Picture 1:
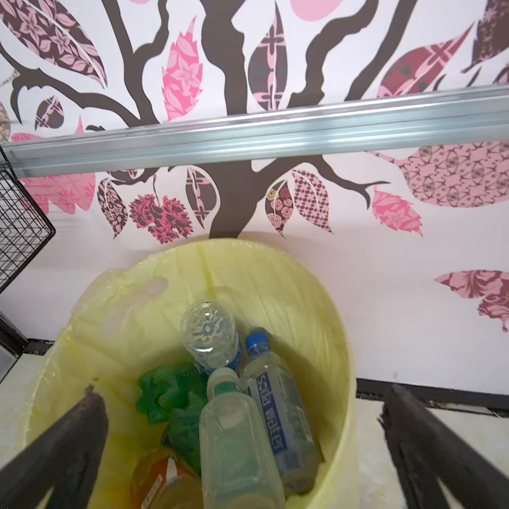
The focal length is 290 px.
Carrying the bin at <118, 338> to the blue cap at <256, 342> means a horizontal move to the right in the frame.
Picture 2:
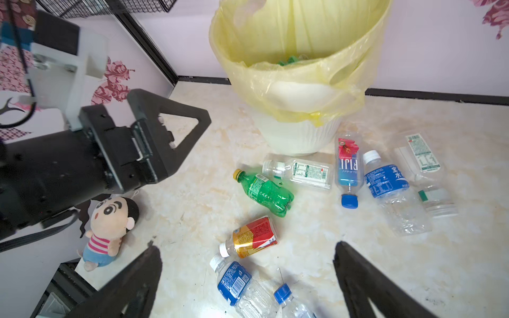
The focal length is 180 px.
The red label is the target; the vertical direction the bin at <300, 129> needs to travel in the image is down.
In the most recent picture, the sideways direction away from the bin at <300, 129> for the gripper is left.
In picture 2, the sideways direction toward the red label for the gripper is right.
